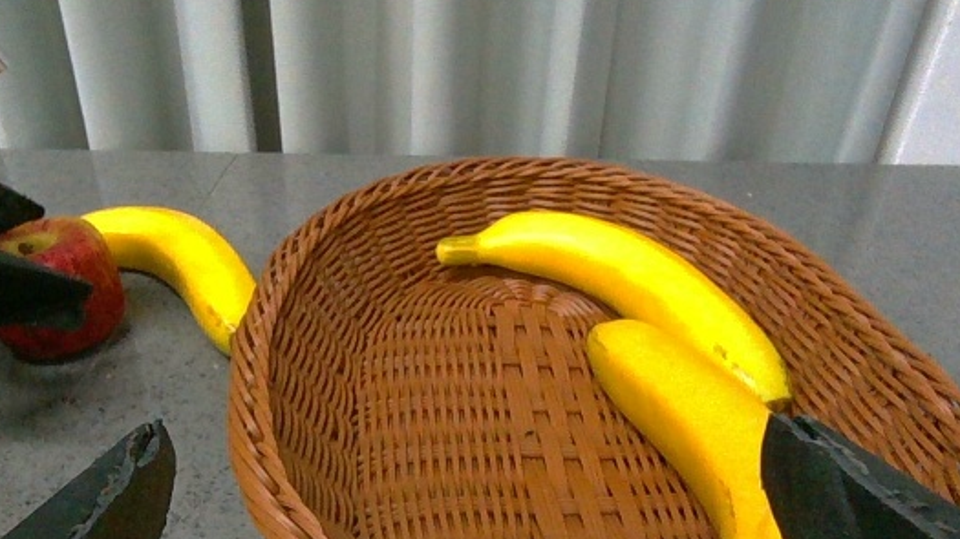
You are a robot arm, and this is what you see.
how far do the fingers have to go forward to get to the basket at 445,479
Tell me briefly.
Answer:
The basket at 445,479: 13.4 cm.
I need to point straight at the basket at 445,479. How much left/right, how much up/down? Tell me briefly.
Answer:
Adjust 1.5 cm right and 14.6 cm down.
